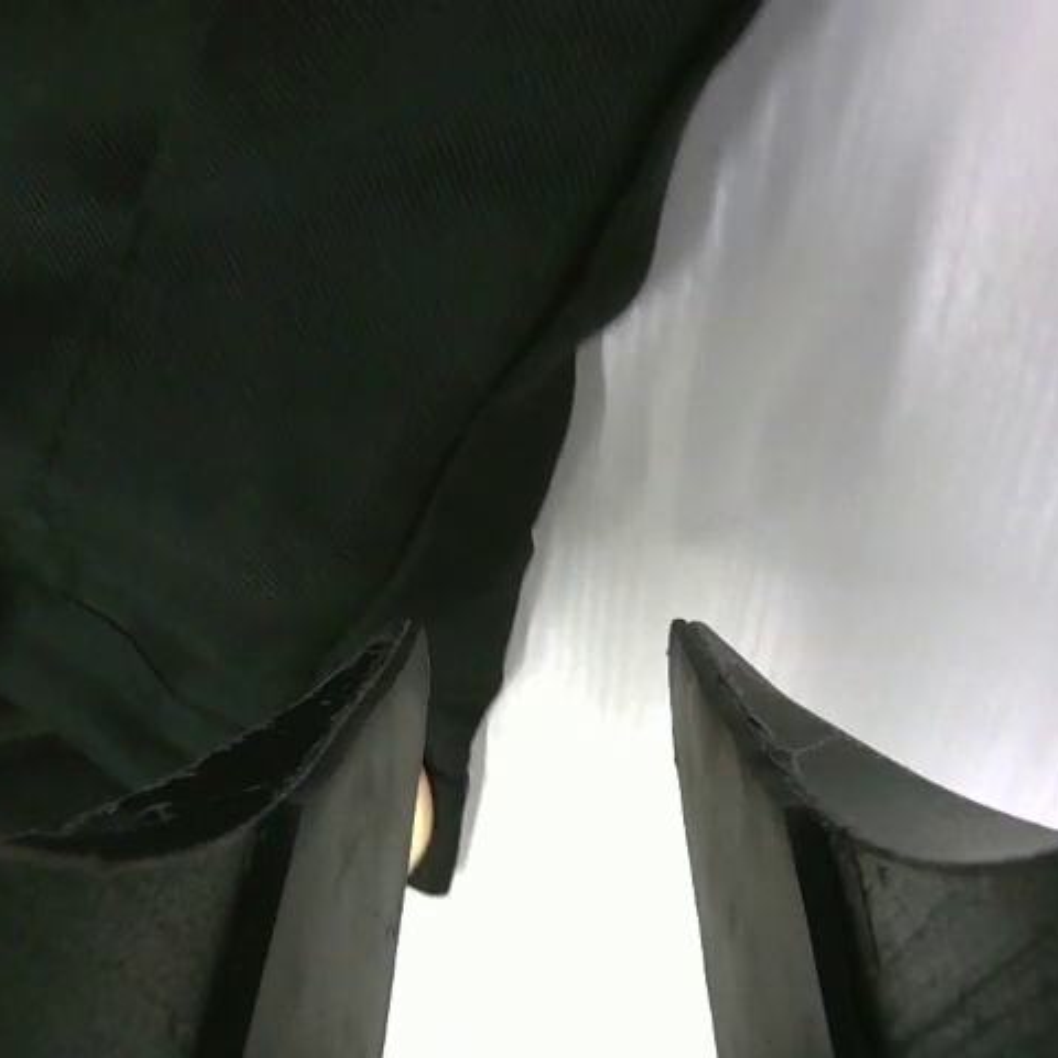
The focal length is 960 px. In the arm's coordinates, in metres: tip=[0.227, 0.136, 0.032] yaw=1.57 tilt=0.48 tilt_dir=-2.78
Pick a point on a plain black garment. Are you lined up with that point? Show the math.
Plain black garment: at (122, 285)
Going straight down, the gripper lands at: (573, 562)
Gap right in the picture ≈ -0.072 m
Gap up in the picture ≈ 0.050 m
Picture right, in the arm's axes = (cos(yaw), sin(yaw)) = (cos(1.57), sin(1.57)) = (0.001, 1.000)
Picture up, in the arm's axes = (-sin(yaw), cos(yaw)) = (-1.000, 0.001)
Move = gap right * picture right + gap up * picture up = -0.072 * (0.001, 1.000) + 0.050 * (-1.000, 0.001) = (-0.050, -0.072) m
New position = tip + move = (0.227, 0.136) + (-0.050, -0.072) = (0.177, 0.064) m
Length of the move = sqrt((-0.050)^2 + (-0.072)^2) = 0.088 m
Lined up (within 0.02 m)? 0.088 >= 0.02, so no
